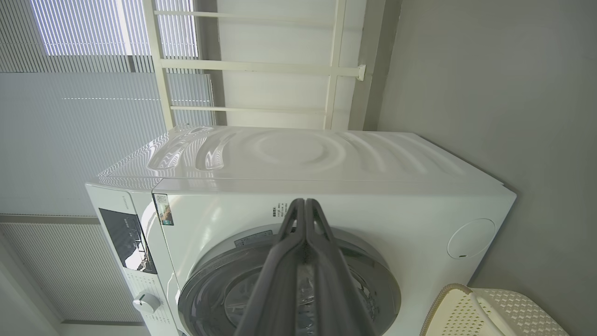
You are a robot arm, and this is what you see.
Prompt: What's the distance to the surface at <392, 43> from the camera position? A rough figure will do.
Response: 90cm

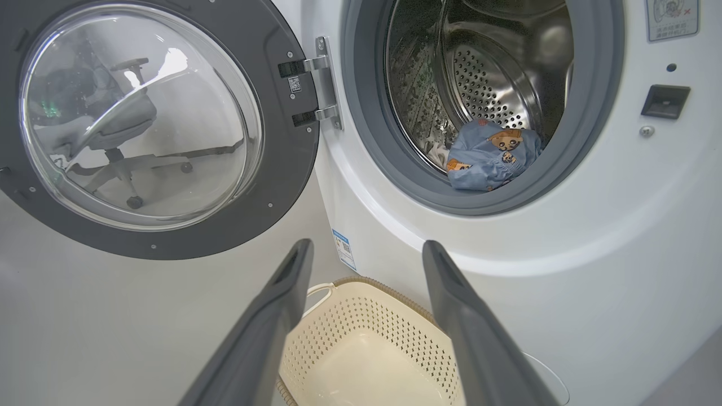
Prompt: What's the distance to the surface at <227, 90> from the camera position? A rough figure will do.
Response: 33cm

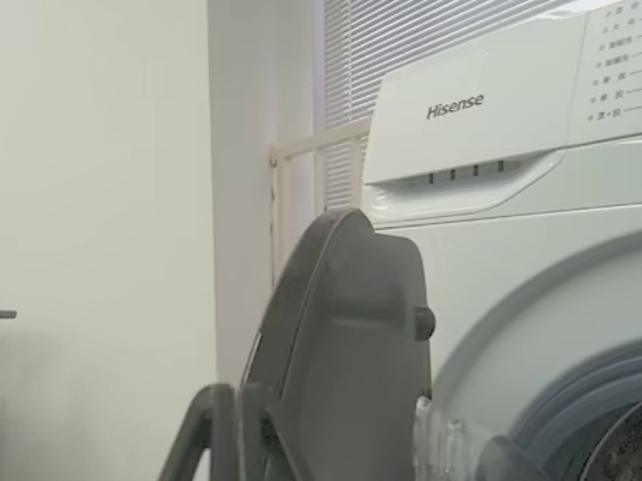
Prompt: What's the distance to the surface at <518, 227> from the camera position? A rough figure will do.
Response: 44cm

